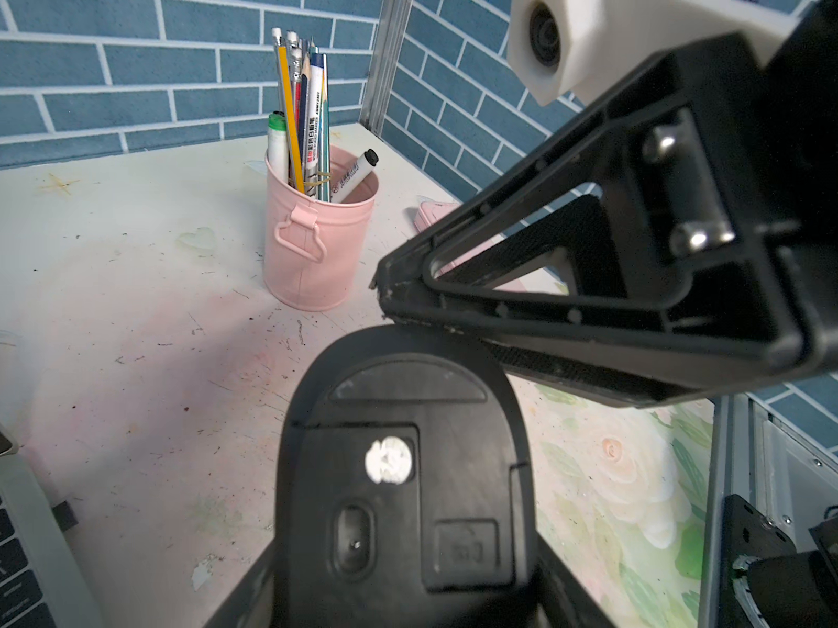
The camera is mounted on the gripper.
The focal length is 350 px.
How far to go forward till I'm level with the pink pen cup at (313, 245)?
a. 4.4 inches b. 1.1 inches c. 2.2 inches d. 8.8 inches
d
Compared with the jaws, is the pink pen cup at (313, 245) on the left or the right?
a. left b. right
a
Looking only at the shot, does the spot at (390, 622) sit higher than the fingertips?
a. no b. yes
a
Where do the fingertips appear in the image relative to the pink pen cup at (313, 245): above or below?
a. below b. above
a
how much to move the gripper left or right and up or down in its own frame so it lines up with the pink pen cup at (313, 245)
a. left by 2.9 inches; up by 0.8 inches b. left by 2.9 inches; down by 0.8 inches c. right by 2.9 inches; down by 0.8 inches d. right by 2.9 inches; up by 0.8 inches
a
